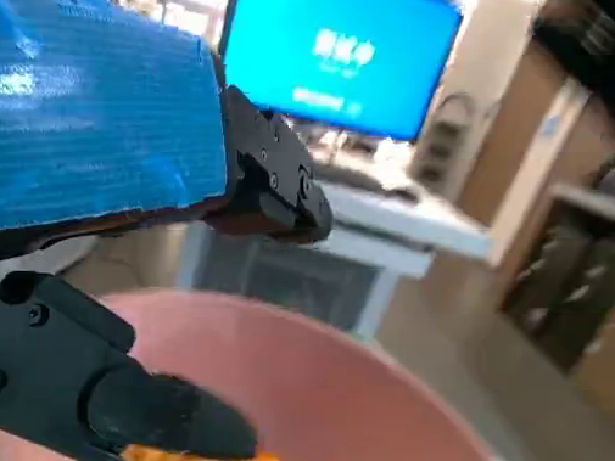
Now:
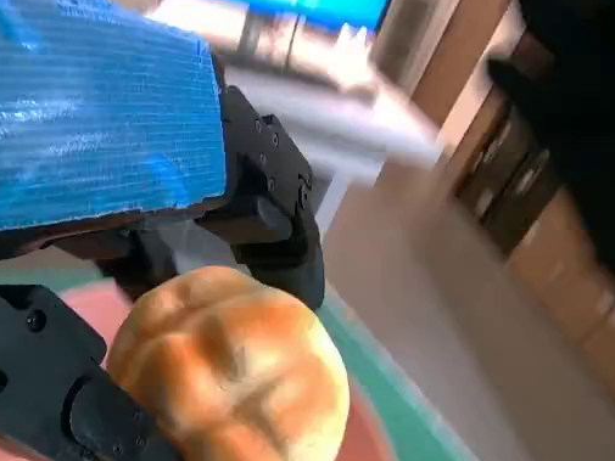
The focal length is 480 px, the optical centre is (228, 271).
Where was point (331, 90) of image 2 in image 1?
[373, 192]
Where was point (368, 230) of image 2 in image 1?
[415, 339]
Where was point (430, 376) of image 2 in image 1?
out of view
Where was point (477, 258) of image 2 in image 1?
[537, 372]
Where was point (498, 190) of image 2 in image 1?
[551, 303]
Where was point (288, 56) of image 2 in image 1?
[330, 160]
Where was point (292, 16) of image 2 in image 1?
[335, 129]
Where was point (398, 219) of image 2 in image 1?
[446, 329]
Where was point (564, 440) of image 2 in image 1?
out of view
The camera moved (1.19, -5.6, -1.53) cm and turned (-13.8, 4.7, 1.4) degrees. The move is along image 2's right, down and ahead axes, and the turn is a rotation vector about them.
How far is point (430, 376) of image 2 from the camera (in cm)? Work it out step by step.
In image 1: out of view, so can't triangulate
Depth ≈ 176.8 cm
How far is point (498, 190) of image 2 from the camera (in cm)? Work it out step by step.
In image 1: (551, 303)
Lens distortion: small
Corrected for the turn = (551, 303) rotated by (13.8, -4.7, -1.4) degrees = (500, 181)
Disparity in y = 181 − 190 = -9 px, too small to triangulate
Depth ≈ 288.8 cm
